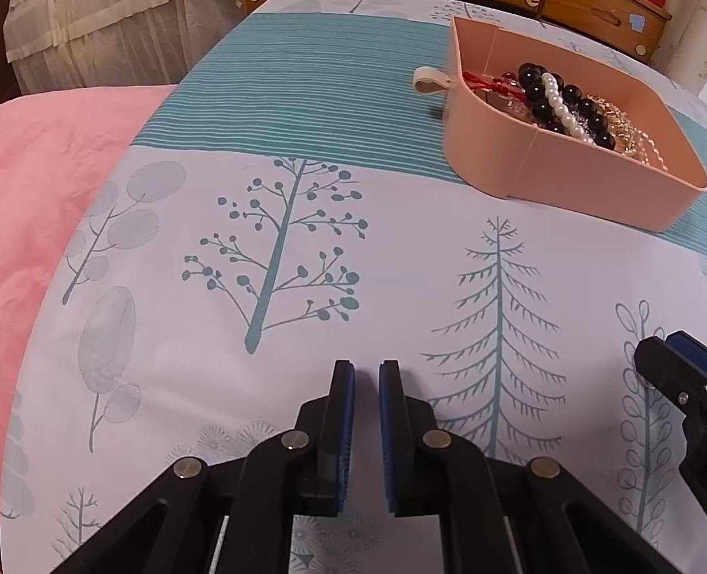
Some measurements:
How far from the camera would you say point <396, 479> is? about 7.1 cm
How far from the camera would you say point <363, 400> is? about 12.8 cm
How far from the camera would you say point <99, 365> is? about 13.2 cm
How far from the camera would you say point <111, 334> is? about 14.0 cm
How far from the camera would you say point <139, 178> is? about 18.4 cm
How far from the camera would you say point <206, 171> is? about 18.2 cm
